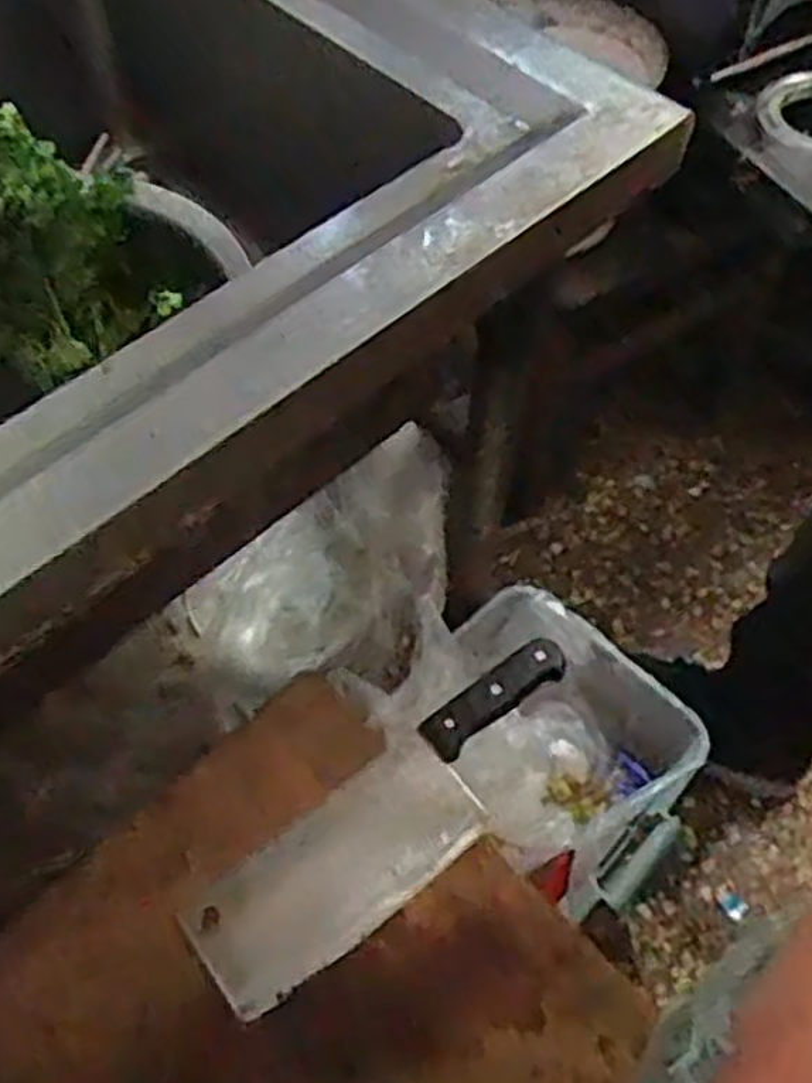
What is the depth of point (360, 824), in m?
0.62
